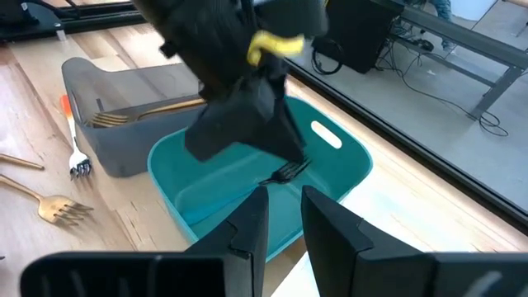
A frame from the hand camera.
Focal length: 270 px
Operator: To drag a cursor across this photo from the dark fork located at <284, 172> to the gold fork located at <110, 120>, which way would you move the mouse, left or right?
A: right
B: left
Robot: B
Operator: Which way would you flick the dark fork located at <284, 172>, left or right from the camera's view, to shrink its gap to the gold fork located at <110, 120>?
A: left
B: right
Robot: A
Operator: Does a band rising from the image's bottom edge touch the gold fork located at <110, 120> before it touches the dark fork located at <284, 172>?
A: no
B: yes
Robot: A
